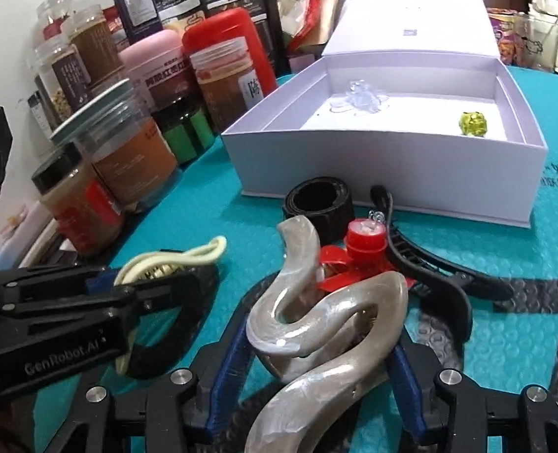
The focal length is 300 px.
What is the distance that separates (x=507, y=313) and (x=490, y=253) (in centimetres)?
4.1

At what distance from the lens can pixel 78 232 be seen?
0.256 metres

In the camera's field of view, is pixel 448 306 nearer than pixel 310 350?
No

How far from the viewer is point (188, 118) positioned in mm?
330

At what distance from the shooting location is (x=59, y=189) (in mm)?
229

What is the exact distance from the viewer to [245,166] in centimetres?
23.4

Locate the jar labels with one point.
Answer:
(71, 68)

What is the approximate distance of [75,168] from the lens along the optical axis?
0.240 m

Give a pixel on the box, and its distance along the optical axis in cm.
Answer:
[387, 167], 17.4 cm

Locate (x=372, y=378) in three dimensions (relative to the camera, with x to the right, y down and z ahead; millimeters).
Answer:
(32, 55, 95)

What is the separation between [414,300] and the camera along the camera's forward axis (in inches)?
5.52

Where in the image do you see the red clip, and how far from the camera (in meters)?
(352,256), 0.136 meters

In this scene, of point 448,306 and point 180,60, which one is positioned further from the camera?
point 180,60

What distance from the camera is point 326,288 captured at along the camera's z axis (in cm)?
13.2

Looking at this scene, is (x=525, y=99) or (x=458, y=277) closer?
(x=458, y=277)

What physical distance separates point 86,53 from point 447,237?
0.414 m

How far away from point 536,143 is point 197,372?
205mm

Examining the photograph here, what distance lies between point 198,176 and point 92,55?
21.2 centimetres

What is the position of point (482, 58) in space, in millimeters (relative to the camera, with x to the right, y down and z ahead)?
(220, -194, 246)

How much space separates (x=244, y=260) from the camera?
20.1 centimetres
